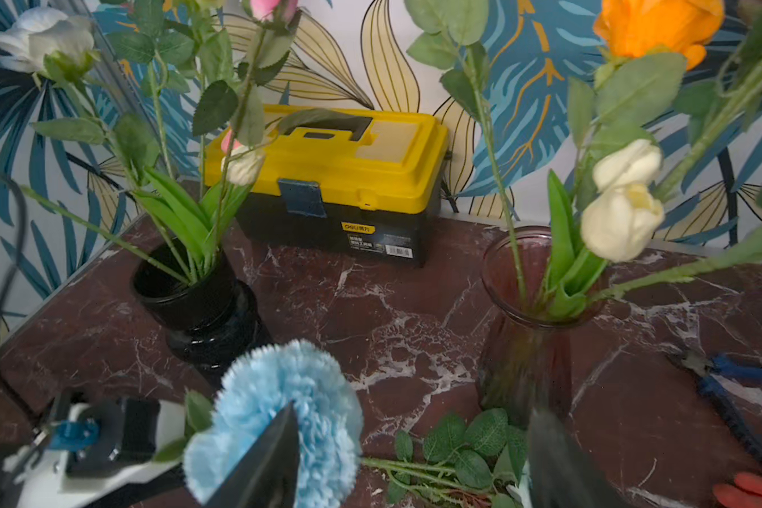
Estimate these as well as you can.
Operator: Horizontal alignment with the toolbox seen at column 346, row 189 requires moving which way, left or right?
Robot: left
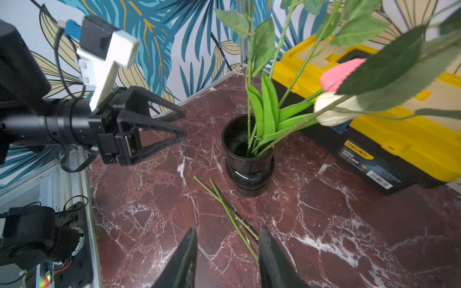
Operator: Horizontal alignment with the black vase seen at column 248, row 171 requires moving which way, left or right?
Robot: right
